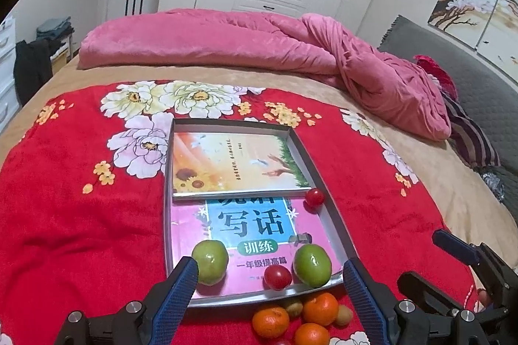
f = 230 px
Side to side, the width of the red fruit at (x=278, y=278) is about 1 in.
The estimated depth of the red floral blanket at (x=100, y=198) from the camera is 9 in.
As for the red fruit at (x=278, y=278) and the pink quilt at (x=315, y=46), the farther away is the pink quilt.
